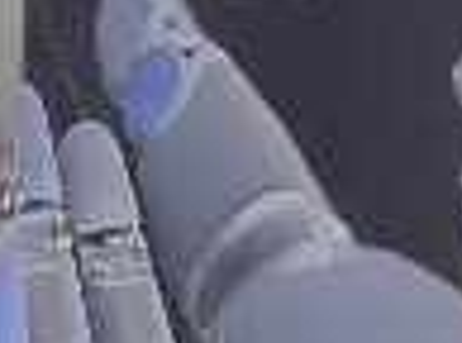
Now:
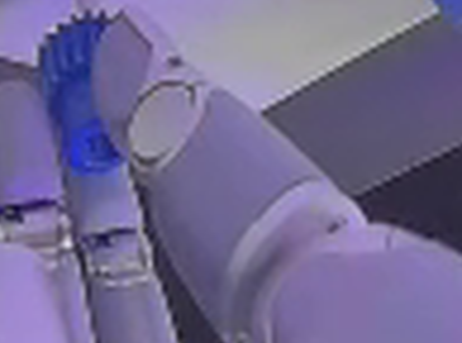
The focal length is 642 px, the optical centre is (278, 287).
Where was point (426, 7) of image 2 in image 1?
out of view
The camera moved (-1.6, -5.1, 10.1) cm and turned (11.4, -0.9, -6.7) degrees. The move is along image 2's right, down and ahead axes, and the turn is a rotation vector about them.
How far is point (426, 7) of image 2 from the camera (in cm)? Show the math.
Match in image 1: out of view, so can't triangulate
Depth by eye ≈ 25.2 cm
